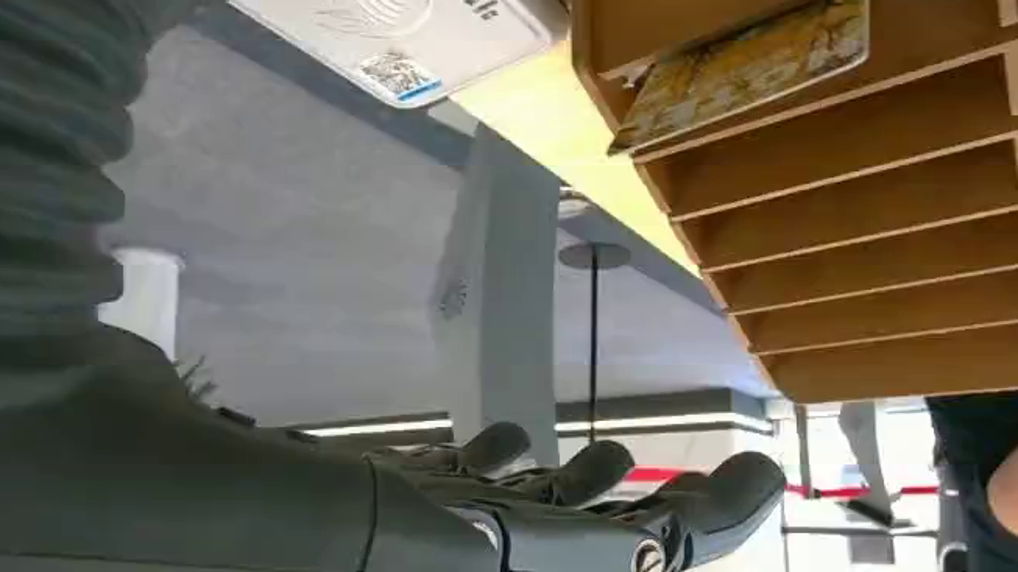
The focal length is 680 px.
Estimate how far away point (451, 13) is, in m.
0.216
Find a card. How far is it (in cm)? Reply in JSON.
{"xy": [744, 75], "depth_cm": 14.2}
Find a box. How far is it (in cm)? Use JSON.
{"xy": [420, 16], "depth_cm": 21.9}
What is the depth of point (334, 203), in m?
2.212
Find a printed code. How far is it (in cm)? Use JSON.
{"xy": [398, 72], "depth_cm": 24.6}
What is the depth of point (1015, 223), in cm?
20.2
